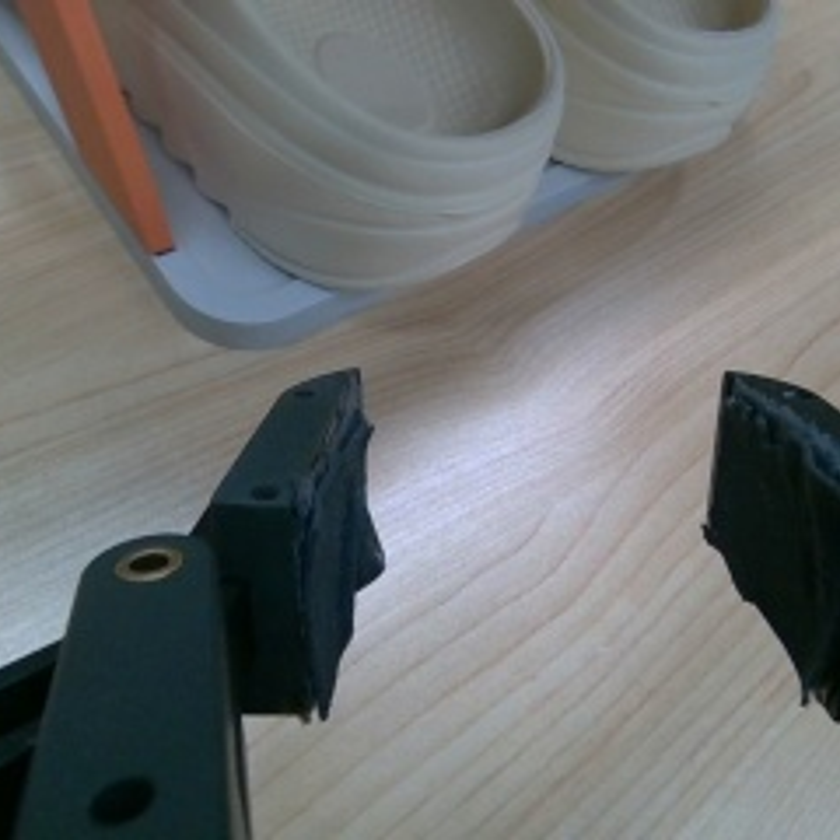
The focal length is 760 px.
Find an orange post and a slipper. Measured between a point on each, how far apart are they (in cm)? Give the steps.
Orange post: pixel (61, 50), depth ~ 16.9 cm
Slipper: pixel (355, 113), depth ~ 16.2 cm
Gap in the image plane ~ 7.0 cm
Depth gap = 16.9 - 16.2 = 0.7 cm
Straight-line distance = sqrt(gap in the image plane**2 + depth gap**2) = sqrt(7.0**2 + 0.7**2) = 7.0 cm
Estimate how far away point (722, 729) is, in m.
0.186
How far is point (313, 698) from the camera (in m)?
0.081
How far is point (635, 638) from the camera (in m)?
0.191
